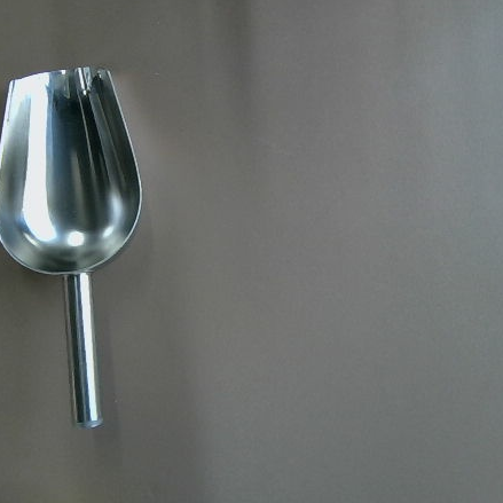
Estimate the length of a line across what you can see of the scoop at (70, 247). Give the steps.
Physical size ≈ 7.5 cm
Endpoints: (4, 247), (123, 247)
Size in pixels = 123 − 4 = 119 px
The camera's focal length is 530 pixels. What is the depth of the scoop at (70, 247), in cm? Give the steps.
Distance from the camera = focal length × physical size ÷ size in pixels = 530 × 7.5 ÷ 119 = 33.4 cm
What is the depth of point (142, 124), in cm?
37.5
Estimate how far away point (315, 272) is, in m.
0.368
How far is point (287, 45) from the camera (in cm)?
36.8
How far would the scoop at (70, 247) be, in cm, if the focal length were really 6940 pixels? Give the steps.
Distance from the camera = focal length × physical size ÷ size in pixels = 6940 × 7.5 ÷ 119 = 437.4 cm
